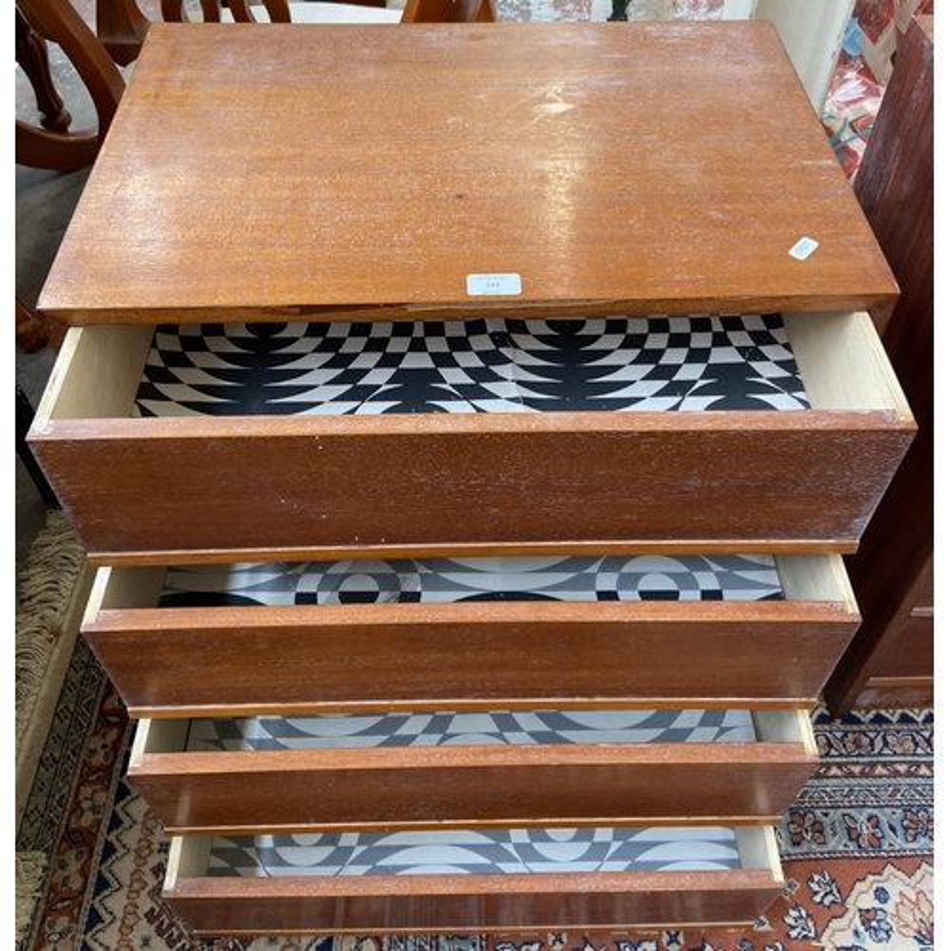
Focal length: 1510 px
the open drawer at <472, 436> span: 0.75 m
